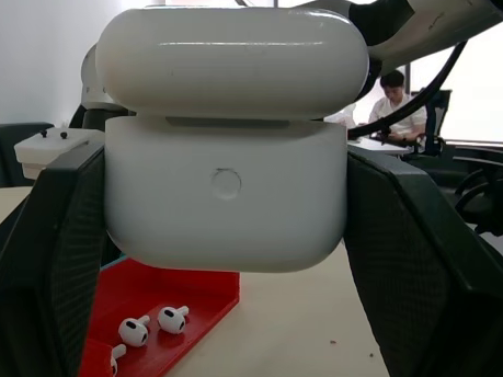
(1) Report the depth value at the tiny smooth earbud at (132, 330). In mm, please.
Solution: approx. 265 mm
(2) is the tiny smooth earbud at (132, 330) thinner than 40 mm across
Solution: yes
